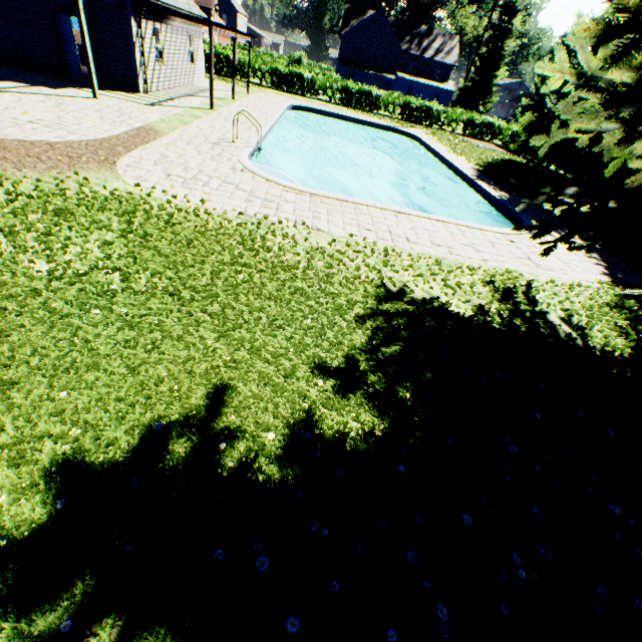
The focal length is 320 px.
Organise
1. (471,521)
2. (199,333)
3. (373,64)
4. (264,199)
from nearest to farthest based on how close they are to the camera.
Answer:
(471,521)
(199,333)
(264,199)
(373,64)

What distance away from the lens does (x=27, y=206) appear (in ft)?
17.2

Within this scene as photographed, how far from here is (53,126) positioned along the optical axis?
8.79m

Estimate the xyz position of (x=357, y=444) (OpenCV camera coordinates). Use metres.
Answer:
(0.36, 1.22, 3.16)

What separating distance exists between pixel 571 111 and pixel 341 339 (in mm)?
6012

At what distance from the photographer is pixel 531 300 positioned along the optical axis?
20.8ft

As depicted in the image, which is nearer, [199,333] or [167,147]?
[199,333]

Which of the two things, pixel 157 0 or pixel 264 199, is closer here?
pixel 264 199

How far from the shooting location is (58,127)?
8.81 metres

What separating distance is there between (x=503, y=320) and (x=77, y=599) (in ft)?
20.4

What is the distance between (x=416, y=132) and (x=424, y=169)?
6.41 meters

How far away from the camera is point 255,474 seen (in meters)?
2.74

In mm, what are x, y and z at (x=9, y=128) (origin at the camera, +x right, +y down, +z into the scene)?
(-7755, -4783, 7992)

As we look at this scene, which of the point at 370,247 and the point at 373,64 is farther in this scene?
the point at 373,64

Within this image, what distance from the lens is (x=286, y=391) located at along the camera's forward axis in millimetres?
3455

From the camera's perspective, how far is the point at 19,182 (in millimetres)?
5883

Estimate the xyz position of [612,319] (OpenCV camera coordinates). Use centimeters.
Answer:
(585, -3, 644)

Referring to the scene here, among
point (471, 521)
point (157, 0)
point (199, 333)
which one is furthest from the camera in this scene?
point (157, 0)

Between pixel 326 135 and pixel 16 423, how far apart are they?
27.8 meters

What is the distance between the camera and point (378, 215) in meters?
8.61

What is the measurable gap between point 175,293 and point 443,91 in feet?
225

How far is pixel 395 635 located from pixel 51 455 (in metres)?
2.83

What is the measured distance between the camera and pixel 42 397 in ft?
9.53
